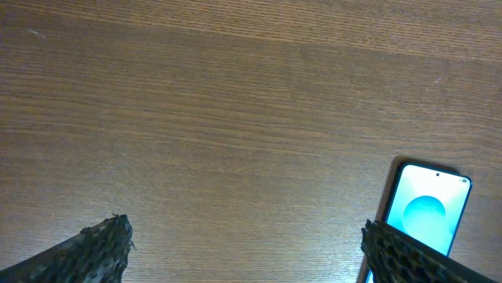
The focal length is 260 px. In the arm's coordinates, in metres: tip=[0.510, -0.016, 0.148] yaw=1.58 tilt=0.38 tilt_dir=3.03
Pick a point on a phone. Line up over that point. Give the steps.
Phone: at (429, 191)
Spot straight below the gripper: (242, 164)
Gap right in the image ≈ 0.190 m
Gap up in the image ≈ -0.027 m
Image right, in the arm's axes = (cos(yaw), sin(yaw)) = (cos(1.58), sin(1.58)) = (-0.009, 1.000)
Image up, in the arm's axes = (-sin(yaw), cos(yaw)) = (-1.000, -0.009)
Move = gap right × image right + gap up × image up = 0.190 × (-0.009, 1.000) + (-0.027) × (-1.000, -0.009) = (0.025, 0.190) m
Goal = tip + move = (0.510, -0.016) + (0.025, 0.190) = (0.535, 0.174) m
Distance to move = √(0.025² + 0.190²) = 0.192 m
Lined up before the move (within 0.02 m)? 0.192 ≥ 0.02, so no
